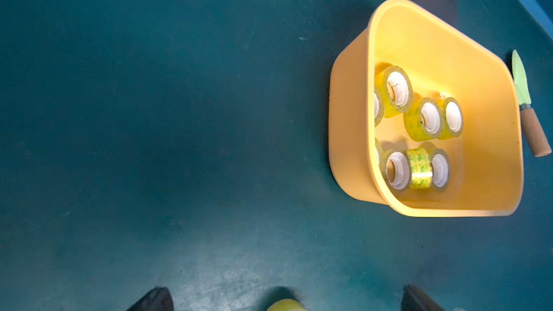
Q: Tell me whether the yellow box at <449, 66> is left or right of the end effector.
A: Right.
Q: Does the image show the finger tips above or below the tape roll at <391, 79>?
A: The finger tips appear below the tape roll at <391, 79> in the image.
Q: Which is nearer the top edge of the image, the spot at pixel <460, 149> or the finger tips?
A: The spot at pixel <460, 149> is closer to the top edge than the finger tips.
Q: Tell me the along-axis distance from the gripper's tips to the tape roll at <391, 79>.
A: The tape roll at <391, 79>: 18.7 cm.
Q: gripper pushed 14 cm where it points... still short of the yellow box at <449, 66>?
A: Yes.
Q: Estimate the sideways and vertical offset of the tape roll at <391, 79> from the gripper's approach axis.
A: Move the gripper 11.0 cm right and 4.2 cm up.
